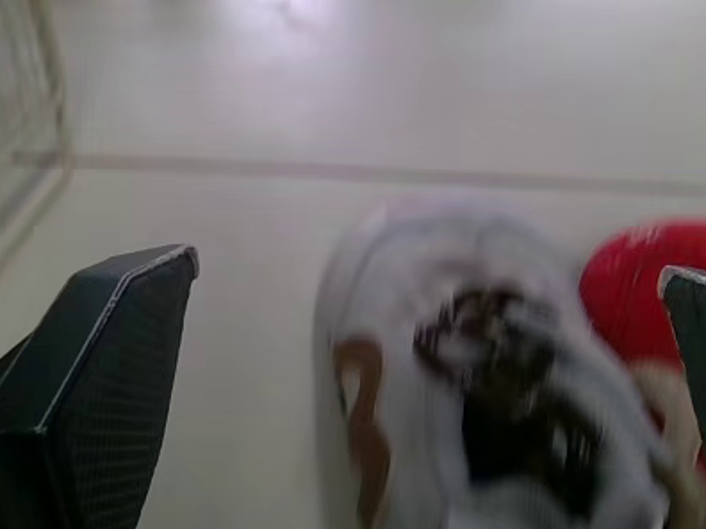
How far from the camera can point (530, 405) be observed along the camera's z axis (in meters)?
0.137

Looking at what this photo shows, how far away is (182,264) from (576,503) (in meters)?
0.084

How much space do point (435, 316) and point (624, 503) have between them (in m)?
0.061

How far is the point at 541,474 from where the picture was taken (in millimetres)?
131

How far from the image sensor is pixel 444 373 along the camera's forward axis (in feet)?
0.513

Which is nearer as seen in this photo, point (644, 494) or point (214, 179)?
point (644, 494)

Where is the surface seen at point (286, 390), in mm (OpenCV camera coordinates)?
(-18, 33, 182)

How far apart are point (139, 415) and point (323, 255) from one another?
14.8 cm

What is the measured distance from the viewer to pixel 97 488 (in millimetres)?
68

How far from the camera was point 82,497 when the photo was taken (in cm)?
6.5

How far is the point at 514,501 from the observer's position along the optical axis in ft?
0.414

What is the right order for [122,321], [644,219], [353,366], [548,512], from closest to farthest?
[122,321]
[548,512]
[353,366]
[644,219]

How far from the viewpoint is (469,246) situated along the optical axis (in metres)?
0.196

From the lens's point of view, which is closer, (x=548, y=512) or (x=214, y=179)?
(x=548, y=512)

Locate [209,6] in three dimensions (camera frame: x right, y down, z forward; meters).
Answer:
(-0.083, -0.149, 0.397)

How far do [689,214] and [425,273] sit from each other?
11.9cm

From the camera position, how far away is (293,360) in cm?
19.0

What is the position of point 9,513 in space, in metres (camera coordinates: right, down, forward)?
(-0.030, 0.022, 0.061)

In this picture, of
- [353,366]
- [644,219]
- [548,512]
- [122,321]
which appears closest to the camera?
[122,321]

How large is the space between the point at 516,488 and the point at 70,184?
0.197 meters

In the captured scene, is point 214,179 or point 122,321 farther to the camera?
point 214,179

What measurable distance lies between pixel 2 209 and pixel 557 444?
201mm

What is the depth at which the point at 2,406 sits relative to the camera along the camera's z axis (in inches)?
2.40
